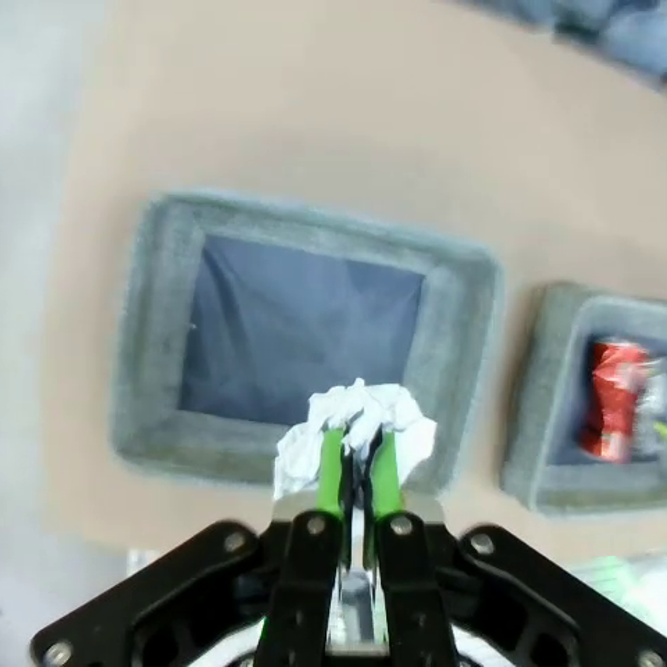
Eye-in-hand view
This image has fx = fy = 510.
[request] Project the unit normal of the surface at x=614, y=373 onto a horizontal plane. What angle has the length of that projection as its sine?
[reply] 14 degrees
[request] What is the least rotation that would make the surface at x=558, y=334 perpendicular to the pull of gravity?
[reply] 87 degrees
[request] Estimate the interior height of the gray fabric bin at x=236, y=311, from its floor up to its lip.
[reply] 0.079 m
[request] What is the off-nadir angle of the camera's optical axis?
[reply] 11 degrees
